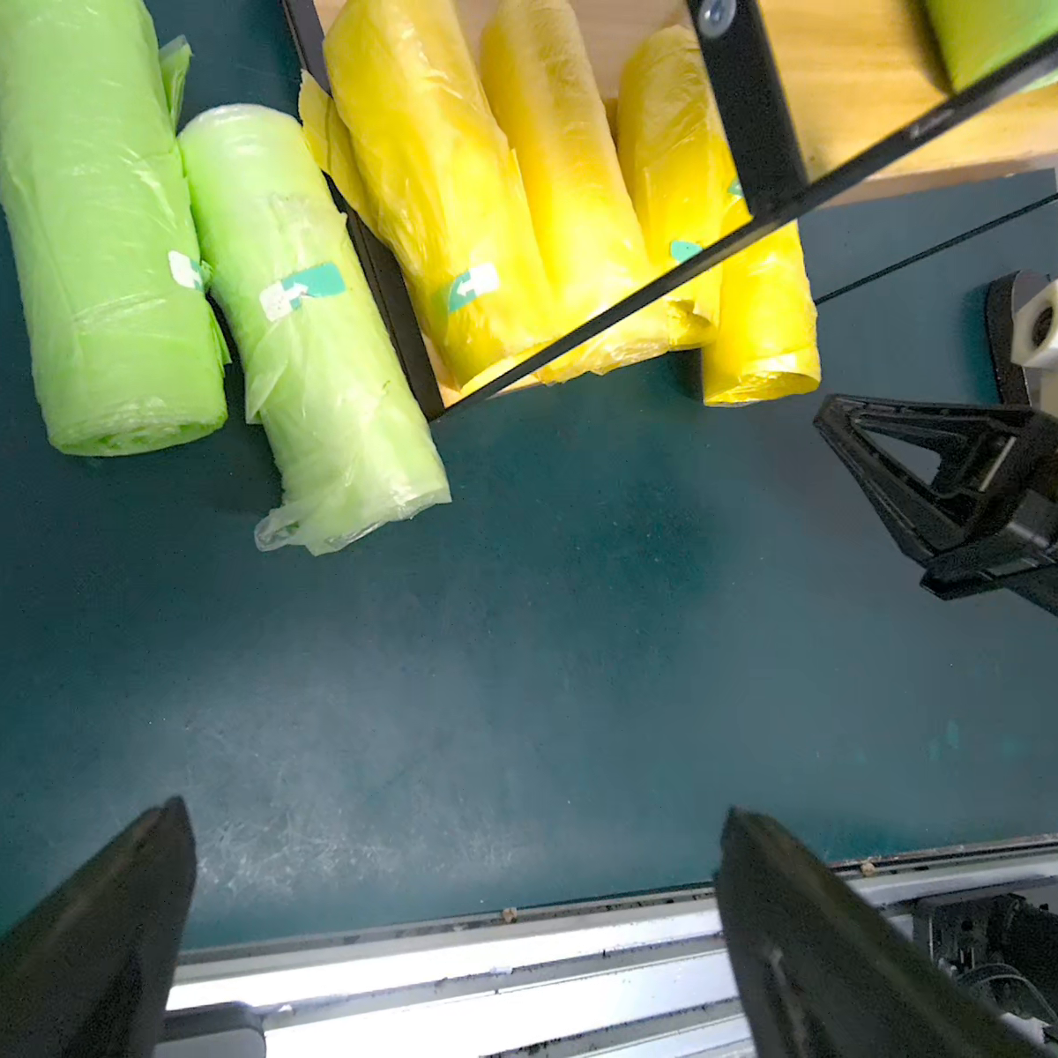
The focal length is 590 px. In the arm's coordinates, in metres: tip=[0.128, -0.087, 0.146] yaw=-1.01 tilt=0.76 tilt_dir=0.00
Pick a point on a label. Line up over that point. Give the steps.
Label: at (317, 280)
Where the gripper would land: (284, 710)
Error right in the picture: about -0.005 m (measured in the arm's xy plane; from this camera angle, the point appears right of the landing spot)
Error up in the picture: about 0.135 m
Picture right, in the arm's axes = (cos(yaw), sin(yaw)) = (cos(-1.01), sin(-1.01)) = (0.532, -0.847)
Picture up, in the arm's axes = (-sin(yaw), cos(yaw)) = (0.847, 0.532)
Move = error right * picture right + error up * picture up = -0.005 * (0.532, -0.847) + 0.135 * (0.847, 0.532) = (0.112, 0.076) m
Target = tip + move = (0.128, -0.087) + (0.112, 0.076) = (0.240, -0.011) m
Distance to move = sqrt(0.112^2 + 0.076^2) = 0.135 m
Lined up before the move (within 0.02 m)? 0.135 >= 0.02, so no
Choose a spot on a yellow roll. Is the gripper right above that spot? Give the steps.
Yellow roll: at (446, 211)
Where the gripper would land: (284, 710)
Error right in the picture: about 0.037 m
Error up in the picture: about 0.164 m
Picture right, in the arm's axes = (cos(yaw), sin(yaw)) = (cos(-1.01), sin(-1.01)) = (0.532, -0.847)
Picture up, in the arm's axes = (-sin(yaw), cos(yaw)) = (0.847, 0.532)
Move = error right * picture right + error up * picture up = 0.037 * (0.532, -0.847) + 0.164 * (0.847, 0.532) = (0.159, 0.056) m
Target = tip + move = (0.128, -0.087) + (0.159, 0.056) = (0.287, -0.031) m
Distance to move = sqrt(0.159^2 + 0.056^2) = 0.169 m
Lined up (within 0.02 m)? 0.169 >= 0.02, so no
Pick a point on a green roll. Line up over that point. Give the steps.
Green roll: at (329, 398)
Where the gripper would land: (284, 710)
Error right in the picture: about 0.001 m
Error up in the picture: about 0.099 m
Picture right, in the arm's axes = (cos(yaw), sin(yaw)) = (cos(-1.01), sin(-1.01)) = (0.532, -0.847)
Picture up, in the arm's axes = (-sin(yaw), cos(yaw)) = (0.847, 0.532)
Move = error right * picture right + error up * picture up = 0.001 * (0.532, -0.847) + 0.099 * (0.847, 0.532) = (0.084, 0.052) m
Target = tip + move = (0.128, -0.087) + (0.084, 0.052) = (0.212, -0.035) m
Distance to move = sqrt(0.084^2 + 0.052^2) = 0.099 m
Lined up before the move (within 0.02 m)? 0.099 >= 0.02, so no
